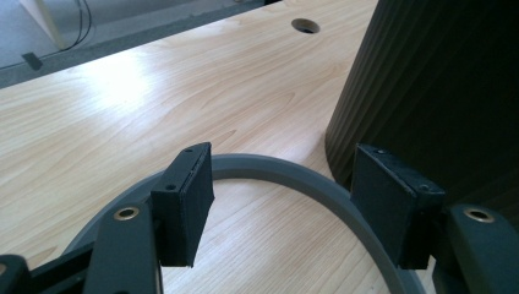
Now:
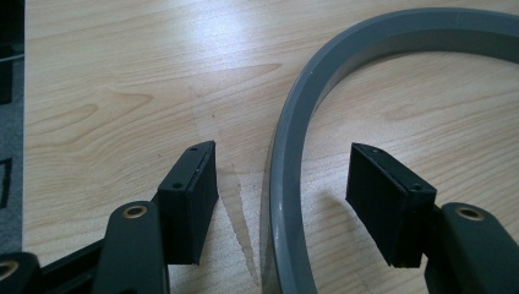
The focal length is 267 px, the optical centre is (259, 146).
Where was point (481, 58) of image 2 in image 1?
[226, 181]
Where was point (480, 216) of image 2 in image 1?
on the gripper
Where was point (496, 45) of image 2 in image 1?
[230, 173]
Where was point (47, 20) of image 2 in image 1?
out of view
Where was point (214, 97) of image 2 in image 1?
out of view
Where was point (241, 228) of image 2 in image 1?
out of view
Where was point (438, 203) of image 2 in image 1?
on the gripper
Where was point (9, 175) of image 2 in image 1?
out of view
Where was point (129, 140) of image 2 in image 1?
out of view
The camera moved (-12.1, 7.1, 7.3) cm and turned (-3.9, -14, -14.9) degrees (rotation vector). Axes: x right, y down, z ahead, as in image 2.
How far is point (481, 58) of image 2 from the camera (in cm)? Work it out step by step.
Same point in image 1: (226, 181)
Lens distortion: small
Corrected for the turn = (226, 181) rotated by (3.9, 14, 14.9) degrees = (285, 162)
Disparity in x = 285 - 481 = -196 px
Pixels from centre = 285 - 259 = 26 px
Depth = (focal length · move right - pixels from centre · move ahead) / disparity = (267 · (-12.1) - 26 · 7.3) / (-196) = (-3230.7 - 189.8) / (-196) = -3420.5 / (-196) = 17.5 cm
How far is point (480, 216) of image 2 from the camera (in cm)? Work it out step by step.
Same point in image 1: it moves with the camera, so can't triangulate
Depth by eye ≈ 6.3 cm
